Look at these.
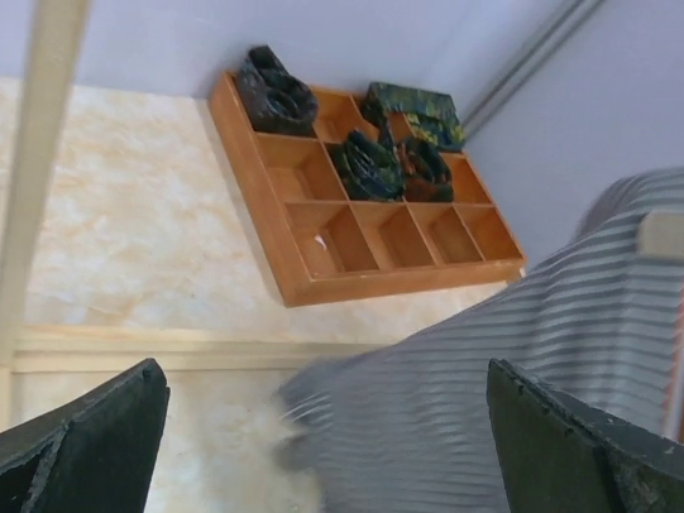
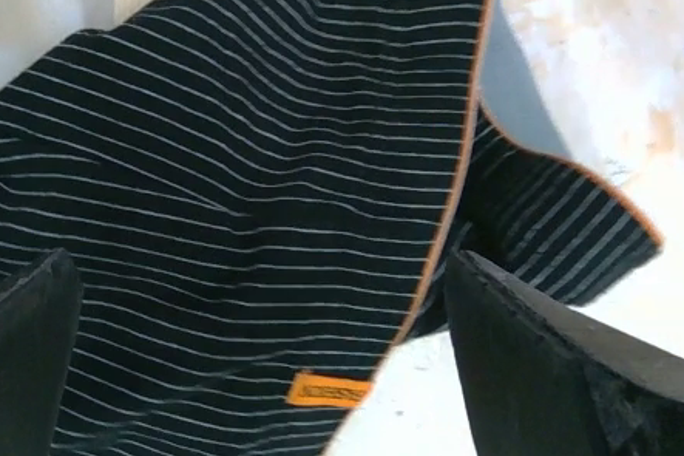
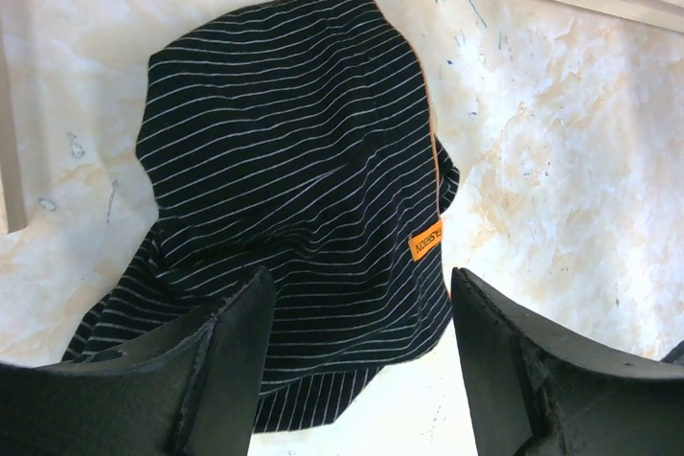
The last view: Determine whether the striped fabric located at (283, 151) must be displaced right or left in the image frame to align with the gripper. right
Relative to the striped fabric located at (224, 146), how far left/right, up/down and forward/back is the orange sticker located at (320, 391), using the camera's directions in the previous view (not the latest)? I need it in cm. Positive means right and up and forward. [+2.7, -6.9, +1.1]
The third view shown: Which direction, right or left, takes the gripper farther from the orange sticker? left
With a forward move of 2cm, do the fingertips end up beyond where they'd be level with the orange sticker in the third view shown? No.
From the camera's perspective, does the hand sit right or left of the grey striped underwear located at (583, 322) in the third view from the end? left
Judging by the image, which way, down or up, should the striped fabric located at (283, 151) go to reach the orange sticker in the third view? down
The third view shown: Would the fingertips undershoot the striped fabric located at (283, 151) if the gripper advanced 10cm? No.
